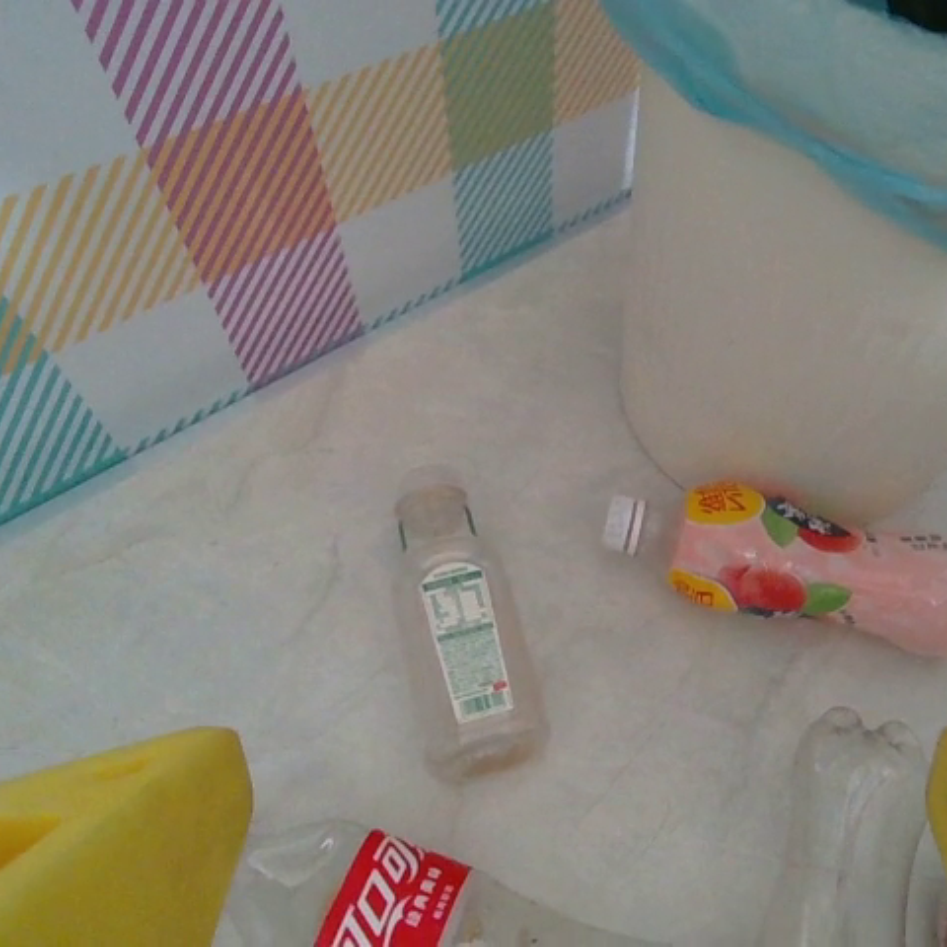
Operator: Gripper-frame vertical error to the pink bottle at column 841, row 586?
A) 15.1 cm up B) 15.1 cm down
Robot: B) 15.1 cm down
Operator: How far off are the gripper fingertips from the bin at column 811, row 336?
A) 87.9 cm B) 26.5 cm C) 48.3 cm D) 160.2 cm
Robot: B) 26.5 cm
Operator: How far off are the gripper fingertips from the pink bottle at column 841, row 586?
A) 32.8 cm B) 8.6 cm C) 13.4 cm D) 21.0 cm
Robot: A) 32.8 cm
